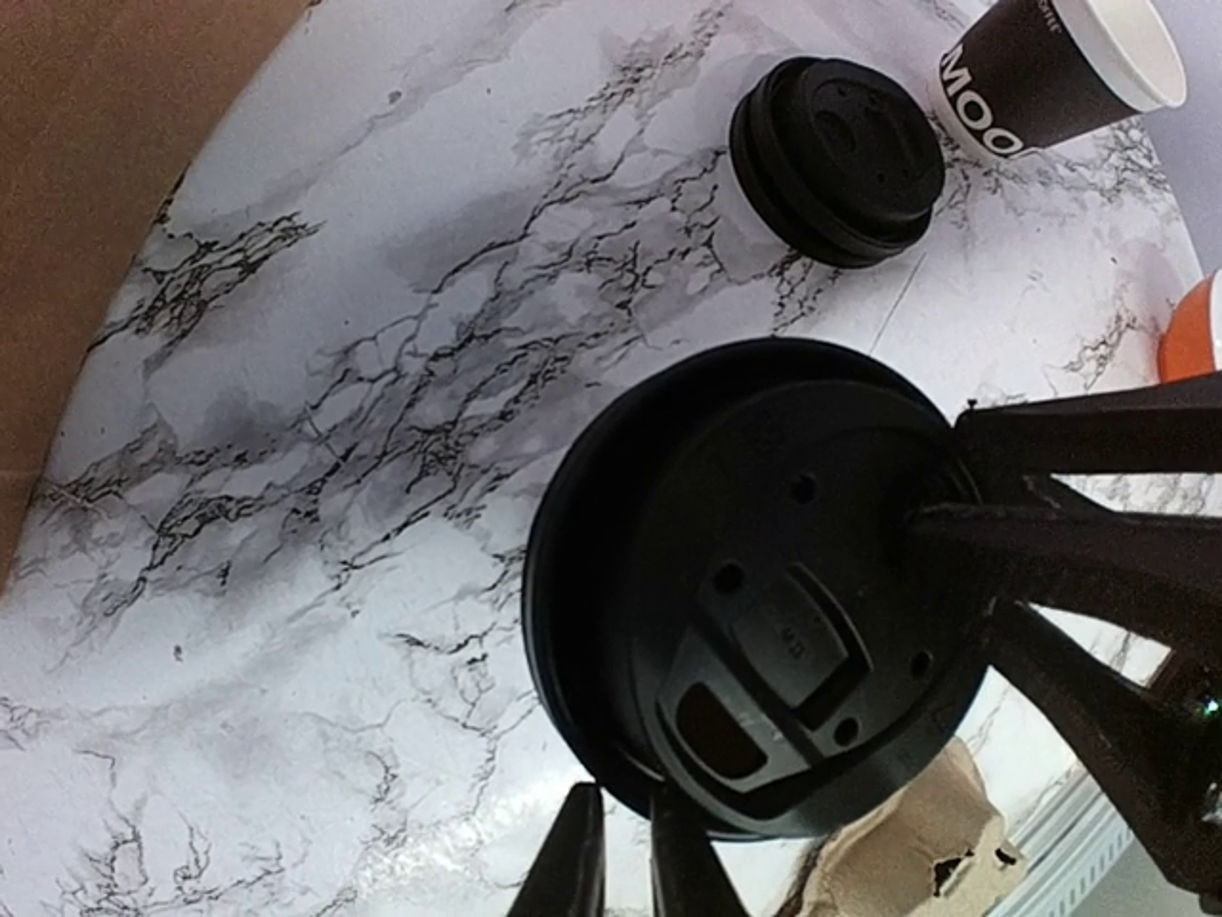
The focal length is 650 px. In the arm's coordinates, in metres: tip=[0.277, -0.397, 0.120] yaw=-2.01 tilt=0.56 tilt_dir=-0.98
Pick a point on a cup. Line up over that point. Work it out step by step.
Cup: at (1045, 71)
Going straight down, the gripper lands at: (524, 654)
Gap right in the picture ≈ 0.196 m
Gap up in the picture ≈ 0.218 m
Picture right, in the arm's axes = (cos(yaw), sin(yaw)) = (cos(-2.01), sin(-2.01)) = (-0.425, -0.905)
Picture up, in the arm's axes = (-sin(yaw), cos(yaw)) = (0.905, -0.425)
Move = gap right · picture right + gap up · picture up = 0.196 · (-0.425, -0.905) + 0.218 · (0.905, -0.425) = (0.114, -0.270) m
Goal = tip + move = (0.277, -0.397) + (0.114, -0.270) = (0.391, -0.667) m
Distance to move = √(0.114² + (-0.270)²) = 0.293 m
Lined up to begin with (within 0.02 m)? 0.293 ≥ 0.02, so no
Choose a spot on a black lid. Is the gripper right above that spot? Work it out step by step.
Black lid: at (833, 148)
Going straight down, the gripper lands at: (524, 654)
Gap right in the picture ≈ 0.105 m
Gap up in the picture ≈ 0.172 m
Picture right, in the arm's axes = (cos(yaw), sin(yaw)) = (cos(-2.01), sin(-2.01)) = (-0.425, -0.905)
Picture up, in the arm's axes = (-sin(yaw), cos(yaw)) = (0.905, -0.425)
Move = gap right · picture right + gap up · picture up = 0.105 · (-0.425, -0.905) + 0.172 · (0.905, -0.425) = (0.111, -0.168) m
Goal = tip + move = (0.277, -0.397) + (0.111, -0.168) = (0.388, -0.565) m
Distance to move = √(0.111² + (-0.168)²) = 0.201 m
Lined up (within 0.02 m)? 0.201 ≥ 0.02, so no
